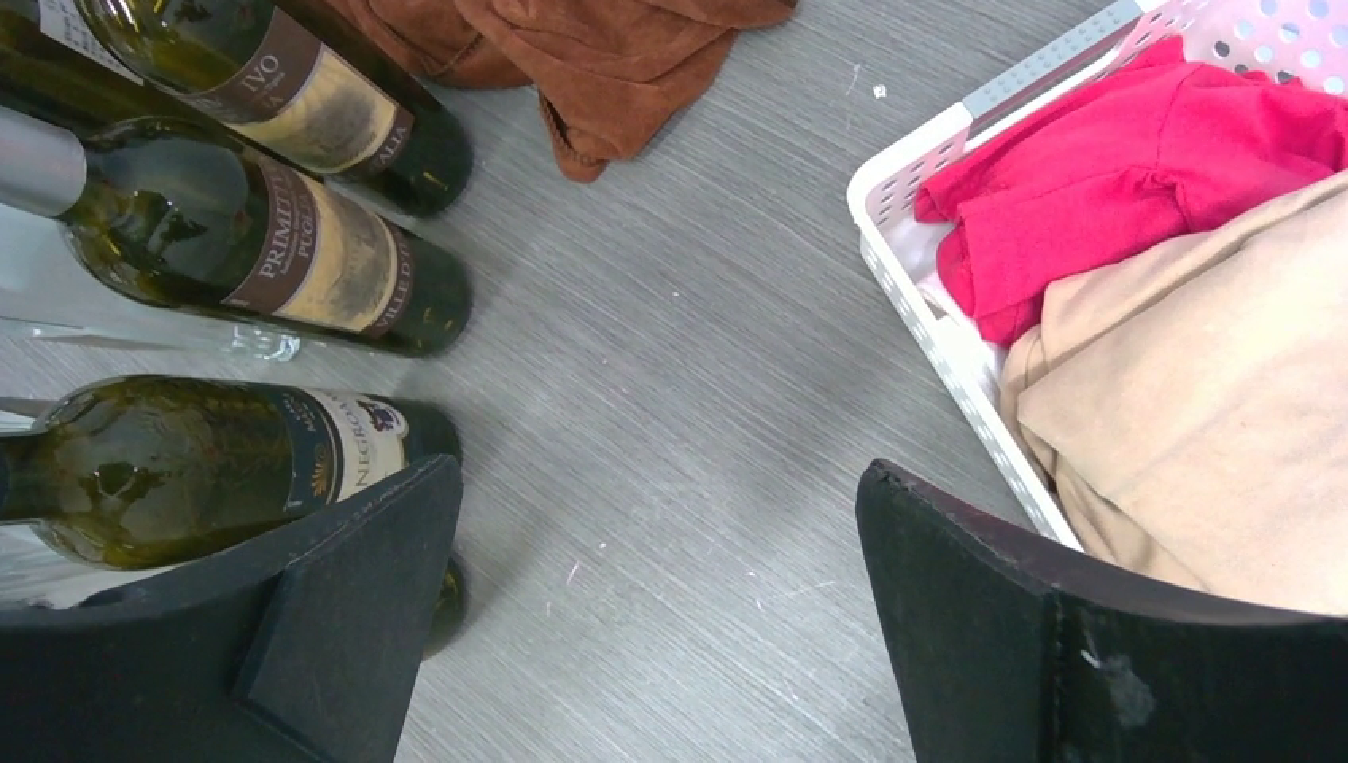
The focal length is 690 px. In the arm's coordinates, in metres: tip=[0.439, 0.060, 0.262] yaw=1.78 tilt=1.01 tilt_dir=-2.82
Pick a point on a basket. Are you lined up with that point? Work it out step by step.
Basket: at (1275, 35)
Where the gripper would land if it went straight down: (733, 474)
Offset right in the picture: about 0.240 m
Offset up in the picture: about 0.187 m
Picture right, in the arm's axes = (cos(yaw), sin(yaw)) = (cos(1.78), sin(1.78)) = (-0.208, 0.978)
Picture up, in the arm's axes = (-sin(yaw), cos(yaw)) = (-0.978, -0.208)
Move = offset right * picture right + offset up * picture up = 0.240 * (-0.208, 0.978) + 0.187 * (-0.978, -0.208) = (-0.233, 0.196) m
New position = tip + move = (0.439, 0.060) + (-0.233, 0.196) = (0.206, 0.256) m
Length of the move = sqrt((-0.233)^2 + 0.196^2) = 0.304 m
Lined up (within 0.02 m)? 0.304 >= 0.02, so no
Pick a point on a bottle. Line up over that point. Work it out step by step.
Bottle: at (209, 231)
Where the gripper would land if it went straight down: (733, 474)
Offset right in the picture: about -0.180 m
Offset up in the picture: about 0.088 m
Picture right, in the arm's axes = (cos(yaw), sin(yaw)) = (cos(1.78), sin(1.78)) = (-0.208, 0.978)
Picture up, in the arm's axes = (-sin(yaw), cos(yaw)) = (-0.978, -0.208)
Move = offset right * picture right + offset up * picture up = -0.180 * (-0.208, 0.978) + 0.088 * (-0.978, -0.208) = (-0.049, -0.194) m
New position = tip + move = (0.439, 0.060) + (-0.049, -0.194) = (0.390, -0.134) m
Length of the move = sqrt((-0.049)^2 + (-0.194)^2) = 0.200 m
Lined up already (within 0.02 m)? 0.200 >= 0.02, so no
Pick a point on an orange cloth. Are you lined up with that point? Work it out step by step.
Orange cloth: at (620, 59)
Where the gripper would land if it went straight down: (733, 474)
Offset right in the picture: about -0.059 m
Offset up in the picture: about 0.235 m
Picture right, in the arm's axes = (cos(yaw), sin(yaw)) = (cos(1.78), sin(1.78)) = (-0.208, 0.978)
Picture up, in the arm's axes = (-sin(yaw), cos(yaw)) = (-0.978, -0.208)
Move = offset right * picture right + offset up * picture up = -0.059 * (-0.208, 0.978) + 0.235 * (-0.978, -0.208) = (-0.218, -0.107) m
New position = tip + move = (0.439, 0.060) + (-0.218, -0.107) = (0.221, -0.047) m
Length of the move = sqrt((-0.218)^2 + (-0.107)^2) = 0.243 m
Lined up (within 0.02 m)? 0.243 >= 0.02, so no
